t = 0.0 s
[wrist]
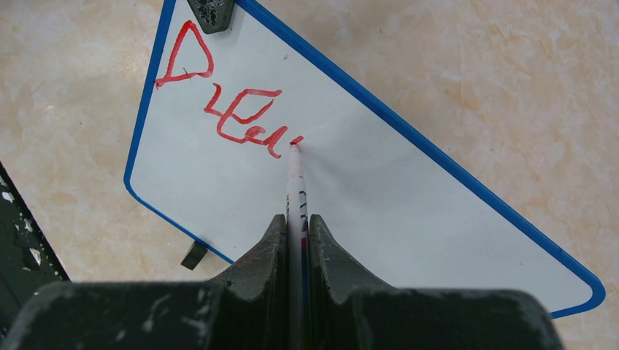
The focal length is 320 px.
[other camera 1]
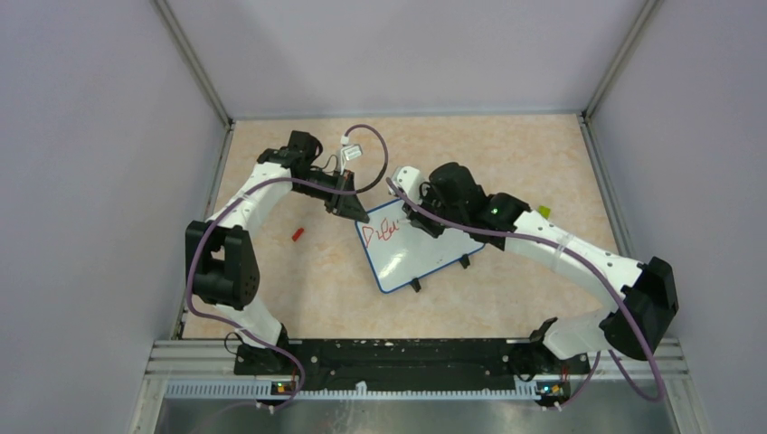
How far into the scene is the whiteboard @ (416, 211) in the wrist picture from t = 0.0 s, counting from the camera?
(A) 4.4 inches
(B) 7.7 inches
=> B
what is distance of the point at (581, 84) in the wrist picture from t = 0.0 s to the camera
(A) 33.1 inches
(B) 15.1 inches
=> B
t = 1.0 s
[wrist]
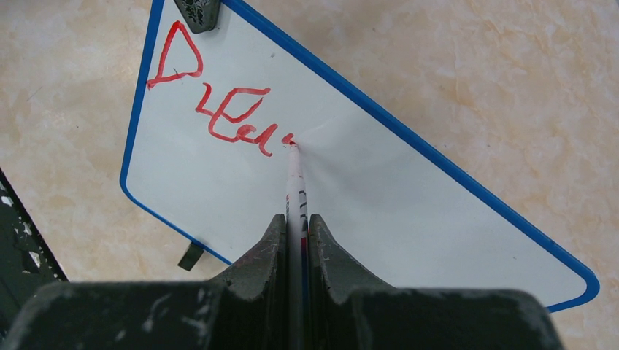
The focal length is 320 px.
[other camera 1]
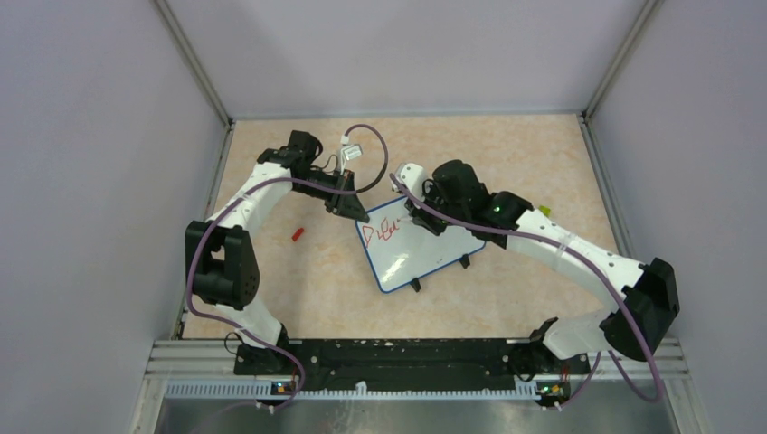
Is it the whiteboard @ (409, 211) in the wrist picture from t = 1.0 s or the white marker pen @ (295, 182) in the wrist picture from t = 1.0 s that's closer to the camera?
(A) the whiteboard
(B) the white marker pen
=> B
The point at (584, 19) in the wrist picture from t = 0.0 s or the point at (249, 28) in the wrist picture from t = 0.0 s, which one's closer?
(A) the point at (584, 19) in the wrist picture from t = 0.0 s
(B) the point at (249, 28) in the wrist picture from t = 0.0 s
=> B
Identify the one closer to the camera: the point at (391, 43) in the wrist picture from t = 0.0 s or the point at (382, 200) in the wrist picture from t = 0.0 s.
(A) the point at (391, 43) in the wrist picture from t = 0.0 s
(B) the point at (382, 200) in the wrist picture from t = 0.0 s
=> B
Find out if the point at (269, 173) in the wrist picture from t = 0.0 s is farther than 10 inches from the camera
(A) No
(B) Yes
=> A
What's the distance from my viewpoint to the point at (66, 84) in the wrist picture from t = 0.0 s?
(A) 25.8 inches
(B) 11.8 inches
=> B
